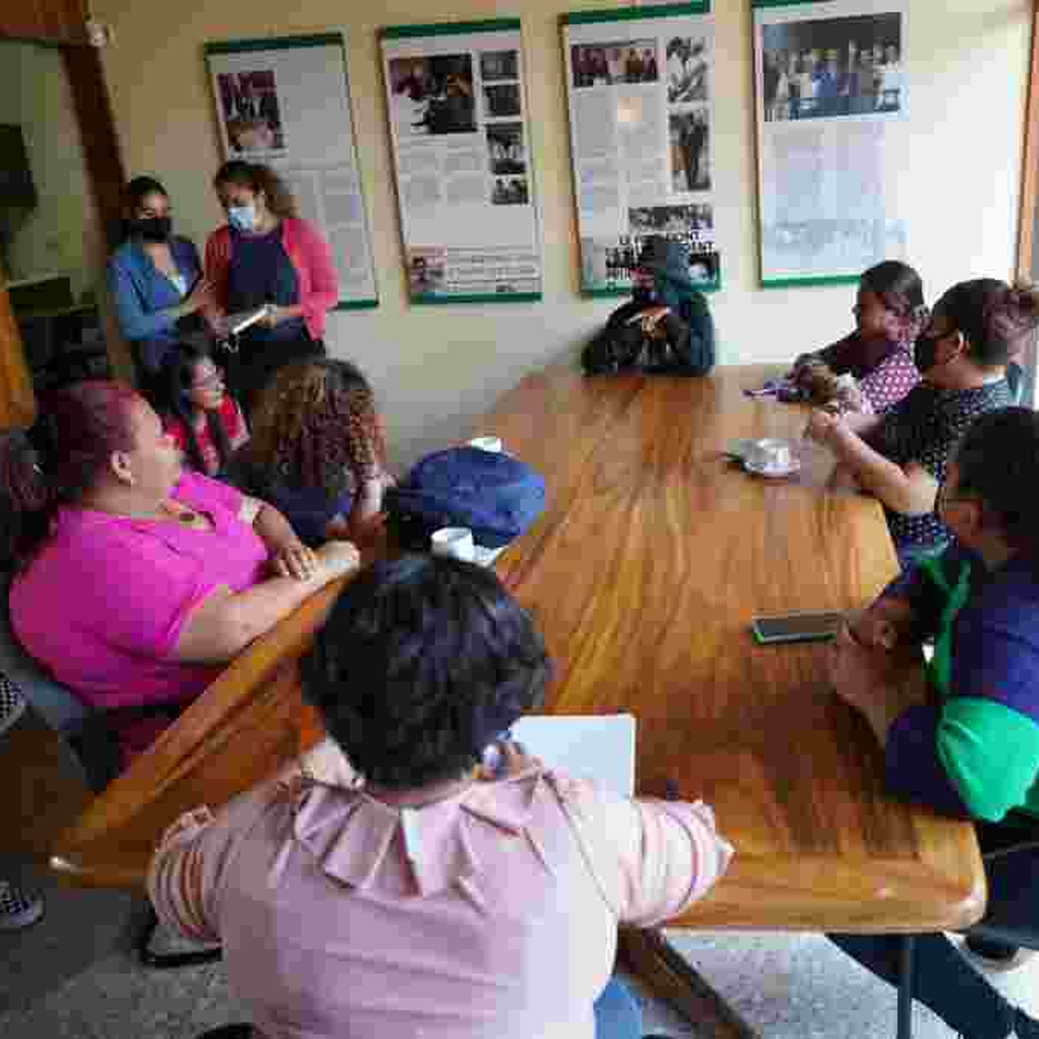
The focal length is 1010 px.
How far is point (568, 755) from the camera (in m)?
1.220
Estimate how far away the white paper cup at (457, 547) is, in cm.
177.1
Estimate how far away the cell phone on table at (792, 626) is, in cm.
149.8
